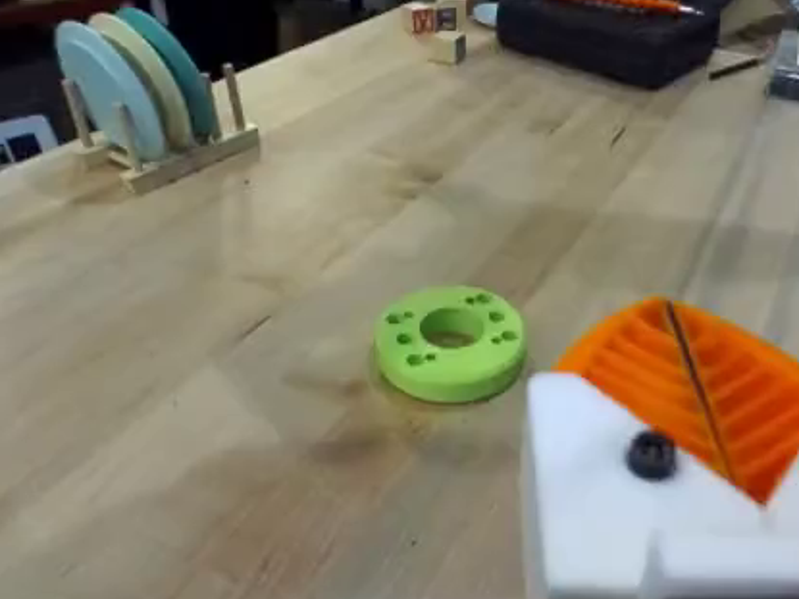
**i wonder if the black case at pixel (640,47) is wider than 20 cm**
No.

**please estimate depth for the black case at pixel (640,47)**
76.8 cm.

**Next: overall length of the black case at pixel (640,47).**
25.8 cm.

